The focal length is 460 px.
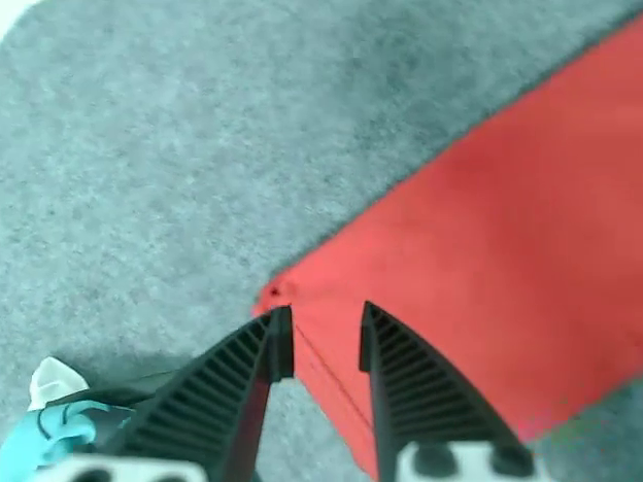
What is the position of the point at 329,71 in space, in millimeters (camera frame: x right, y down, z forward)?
(5, -100, 274)

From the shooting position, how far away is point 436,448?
7.5 cm

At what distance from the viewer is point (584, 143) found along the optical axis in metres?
0.24

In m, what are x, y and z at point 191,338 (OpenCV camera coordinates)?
(-0.084, 0.063, 0.299)

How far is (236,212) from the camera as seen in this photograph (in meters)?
0.29

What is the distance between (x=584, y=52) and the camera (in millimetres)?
242

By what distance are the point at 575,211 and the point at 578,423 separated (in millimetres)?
113

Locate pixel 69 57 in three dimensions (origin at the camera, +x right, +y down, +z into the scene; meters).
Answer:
(-0.170, -0.124, 0.313)

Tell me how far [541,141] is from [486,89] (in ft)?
0.13

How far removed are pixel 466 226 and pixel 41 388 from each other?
0.29 meters

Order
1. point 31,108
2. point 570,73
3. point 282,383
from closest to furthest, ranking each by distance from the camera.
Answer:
point 570,73 < point 282,383 < point 31,108

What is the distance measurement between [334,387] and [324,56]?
7.76 inches

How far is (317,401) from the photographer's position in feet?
0.92

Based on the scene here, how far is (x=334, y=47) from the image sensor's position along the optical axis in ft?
0.90

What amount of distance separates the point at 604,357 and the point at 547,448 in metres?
0.06

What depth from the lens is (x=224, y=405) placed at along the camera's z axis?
3.69 inches

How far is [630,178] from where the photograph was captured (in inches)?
9.32

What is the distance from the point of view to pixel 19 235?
32.9 cm

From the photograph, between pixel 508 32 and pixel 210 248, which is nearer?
pixel 508 32

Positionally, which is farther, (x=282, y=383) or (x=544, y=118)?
(x=282, y=383)

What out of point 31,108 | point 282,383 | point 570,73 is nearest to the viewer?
point 570,73

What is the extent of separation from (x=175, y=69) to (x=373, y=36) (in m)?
0.13
